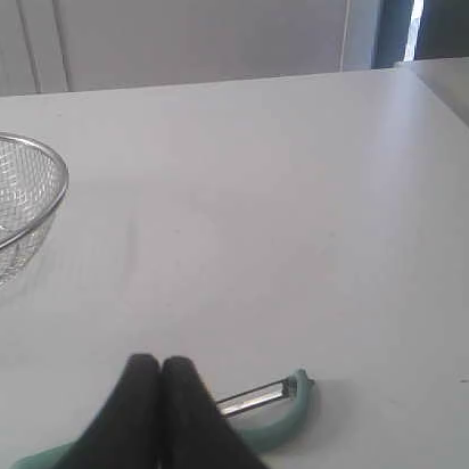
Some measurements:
**Question:** Would the hand remain short of the peeler at column 282, row 412 following a 20 cm forward move along its axis? Format: JSON
**Answer:** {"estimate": false}

**Question:** how much to nudge the hand left or right for the peeler at column 282, row 412
I need it in cm. Format: JSON Positive means left.
**Answer:** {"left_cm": -6.4}

**Question:** Where does the peeler at column 282, row 412 lie vertically with respect to the gripper's line of approach, according to the wrist camera, in cm? Format: JSON Count down as positive.
**Answer:** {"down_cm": 10.9}

